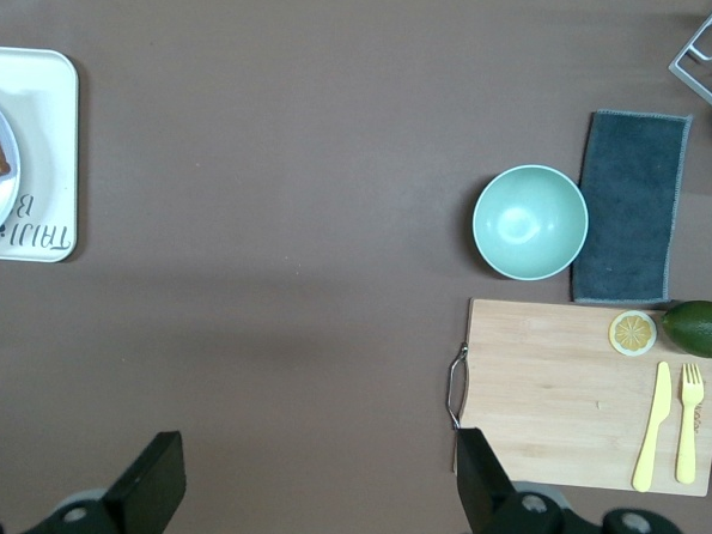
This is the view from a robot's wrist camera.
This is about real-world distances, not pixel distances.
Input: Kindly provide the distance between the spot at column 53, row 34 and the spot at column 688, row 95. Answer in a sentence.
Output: It's about 799 mm.
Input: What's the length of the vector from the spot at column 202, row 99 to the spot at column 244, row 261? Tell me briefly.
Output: Roughly 211 mm.
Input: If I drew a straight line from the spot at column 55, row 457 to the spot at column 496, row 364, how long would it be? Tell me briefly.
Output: roughly 607 mm
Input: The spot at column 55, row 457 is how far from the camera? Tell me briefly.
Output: Maybe 624 mm.
